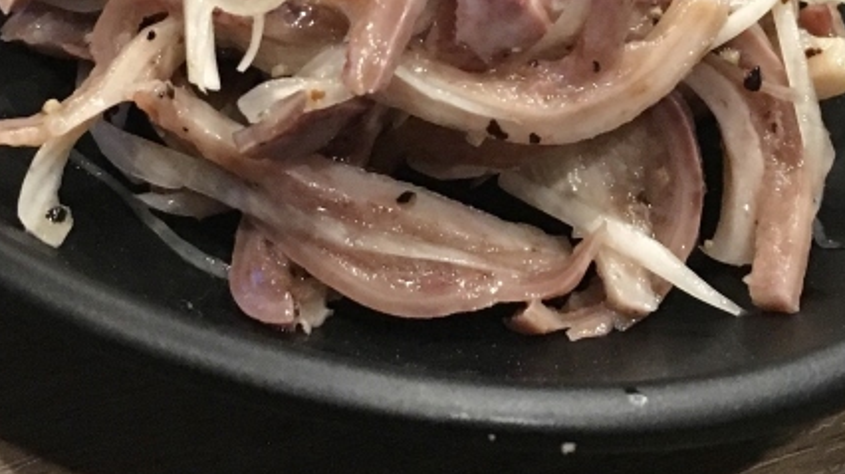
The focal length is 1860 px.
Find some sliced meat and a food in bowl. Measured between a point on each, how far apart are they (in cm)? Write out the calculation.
Sliced meat: at (371, 227), depth ≈ 22.1 cm
Food in bowl: at (421, 14), depth ≈ 21.5 cm
Offset across the image ≈ 2.6 cm
Depth offset = 22.1 − 21.5 = 0.6 cm
Total distance = √(offset across the image² + depth offset²) = √(2.6² + 0.6²) = 2.7 cm
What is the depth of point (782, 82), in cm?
23.0
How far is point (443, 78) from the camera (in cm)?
21.9
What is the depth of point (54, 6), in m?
0.238
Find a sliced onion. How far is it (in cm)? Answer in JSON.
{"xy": [617, 238], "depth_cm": 21.9}
